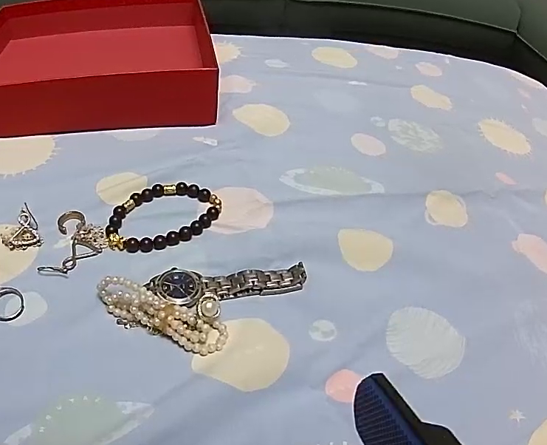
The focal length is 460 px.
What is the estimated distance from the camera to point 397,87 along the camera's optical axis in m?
0.450

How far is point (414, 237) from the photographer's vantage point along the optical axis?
0.946 feet

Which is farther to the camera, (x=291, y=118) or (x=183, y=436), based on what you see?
(x=291, y=118)

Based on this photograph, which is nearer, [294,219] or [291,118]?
[294,219]

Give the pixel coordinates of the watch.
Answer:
(224, 284)

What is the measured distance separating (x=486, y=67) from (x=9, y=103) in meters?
0.574

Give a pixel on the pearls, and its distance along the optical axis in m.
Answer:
[165,316], 0.211 m

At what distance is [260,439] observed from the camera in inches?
7.18

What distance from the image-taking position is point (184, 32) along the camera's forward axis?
0.494 meters

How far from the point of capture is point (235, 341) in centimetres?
21.7

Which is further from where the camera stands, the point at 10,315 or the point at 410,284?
the point at 410,284

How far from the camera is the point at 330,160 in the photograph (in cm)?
33.7

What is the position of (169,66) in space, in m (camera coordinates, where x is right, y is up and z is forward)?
(-0.097, 0.156, 0.424)

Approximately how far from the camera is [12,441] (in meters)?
0.159

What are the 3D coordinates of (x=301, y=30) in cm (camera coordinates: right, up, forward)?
(8.4, 45.2, 101.8)

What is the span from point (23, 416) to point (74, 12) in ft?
1.531

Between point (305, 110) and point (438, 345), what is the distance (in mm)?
232

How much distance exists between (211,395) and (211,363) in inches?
0.66

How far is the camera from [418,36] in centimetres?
104.1
